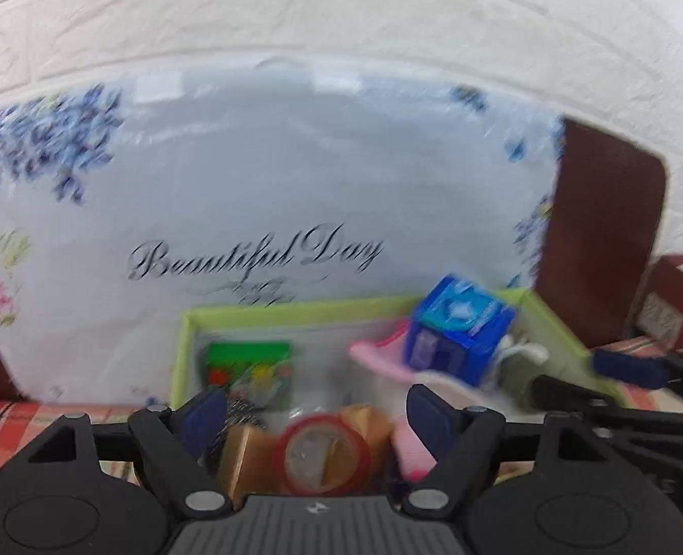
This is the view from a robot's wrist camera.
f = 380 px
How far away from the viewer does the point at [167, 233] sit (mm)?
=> ~220 millimeters
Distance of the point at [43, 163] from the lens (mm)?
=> ~176 millimeters
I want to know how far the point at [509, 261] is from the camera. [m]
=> ~0.291 meters
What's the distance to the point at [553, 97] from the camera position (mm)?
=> ~258 millimeters
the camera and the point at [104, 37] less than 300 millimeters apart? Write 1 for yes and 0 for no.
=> 1
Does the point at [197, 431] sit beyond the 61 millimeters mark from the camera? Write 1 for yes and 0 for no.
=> 1
